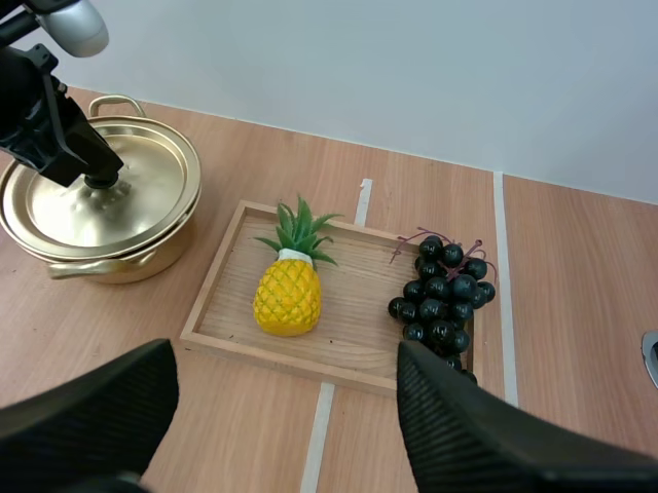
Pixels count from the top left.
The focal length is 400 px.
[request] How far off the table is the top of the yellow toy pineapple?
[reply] 6.7 centimeters
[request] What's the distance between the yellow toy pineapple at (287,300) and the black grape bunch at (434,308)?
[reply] 12.2 centimeters
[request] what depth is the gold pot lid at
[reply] 36.9 centimeters
